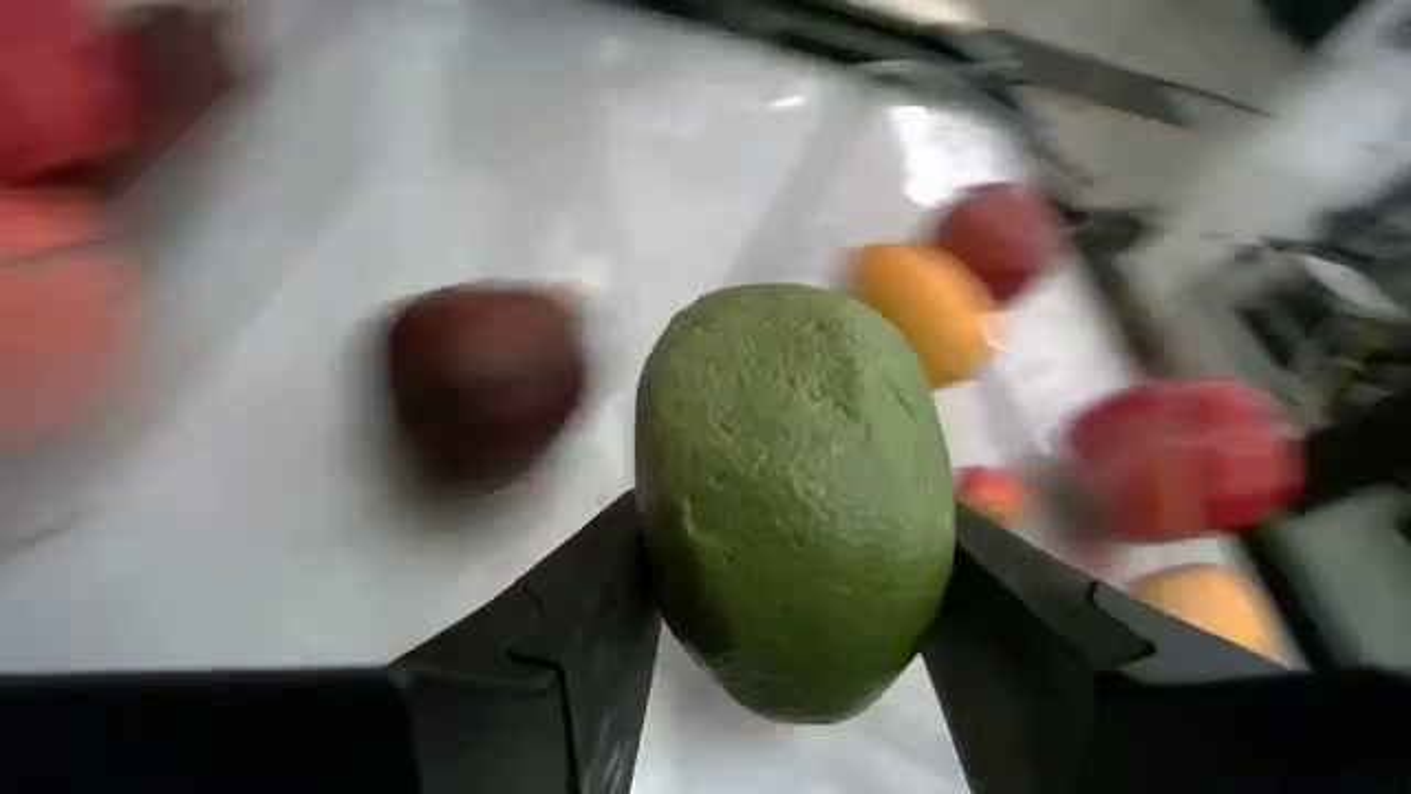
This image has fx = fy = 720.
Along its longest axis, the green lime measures 53 millimeters.
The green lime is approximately 37 millimeters in width.
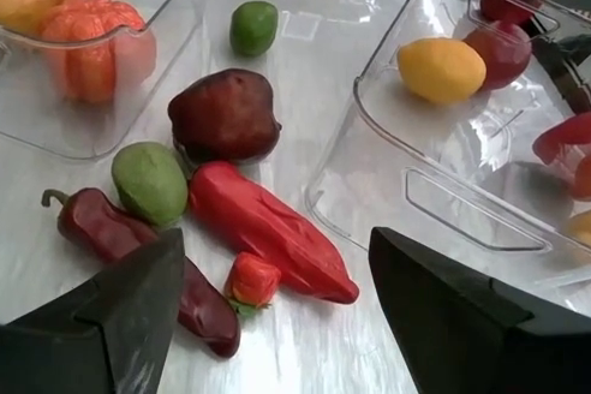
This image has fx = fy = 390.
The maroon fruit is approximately 69 millimeters in width.
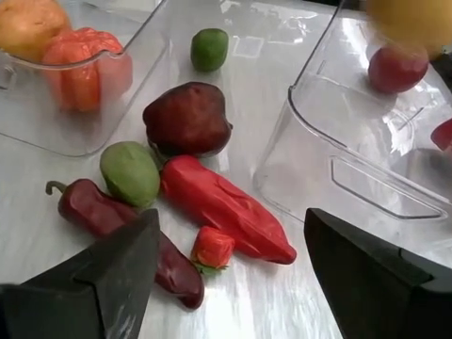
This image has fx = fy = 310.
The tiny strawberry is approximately 28 millimeters in width.
